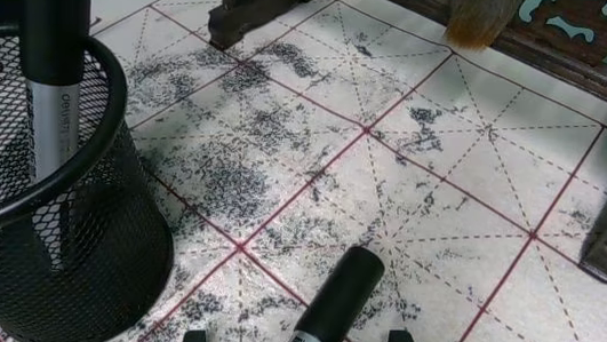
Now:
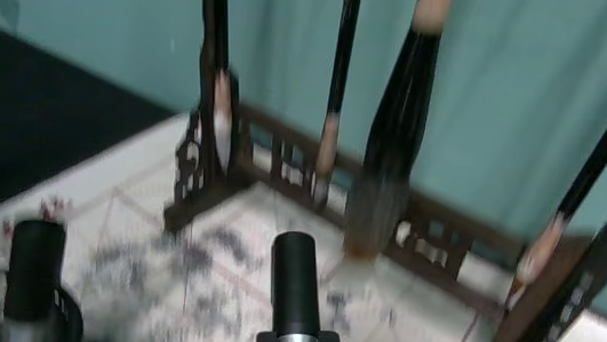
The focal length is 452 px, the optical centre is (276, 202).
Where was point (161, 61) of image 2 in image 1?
out of view
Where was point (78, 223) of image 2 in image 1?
[109, 38]
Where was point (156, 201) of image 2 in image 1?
[198, 15]
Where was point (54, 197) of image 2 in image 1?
hidden
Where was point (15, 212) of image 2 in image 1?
hidden
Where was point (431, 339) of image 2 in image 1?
[542, 157]
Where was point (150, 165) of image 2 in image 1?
out of view
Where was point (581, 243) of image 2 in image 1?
out of view
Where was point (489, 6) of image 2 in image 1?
out of view
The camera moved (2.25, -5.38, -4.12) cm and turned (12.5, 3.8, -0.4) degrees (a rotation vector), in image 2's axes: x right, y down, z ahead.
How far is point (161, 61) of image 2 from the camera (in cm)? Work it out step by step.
In image 1: out of view, so can't triangulate
Estimated depth ≈ 52.4 cm
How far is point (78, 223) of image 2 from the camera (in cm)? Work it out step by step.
In image 1: (109, 38)
Lens distortion: small
Corrected for the turn = (109, 38) rotated by (-12.5, -3.8, 0.4) degrees = (85, 139)
Shift in y = 139 - 223 = -84 px
Pixels from centre = 139 - 202 = -63 px
Depth = (focal length × move down - pixels from centre × move ahead) / shift = (452 × (-5.38) - (-63) × (-4.12)) / (-84) = (-2431.76 - 259.56) / (-84) = -2691.32 / (-84) = 32.0 cm
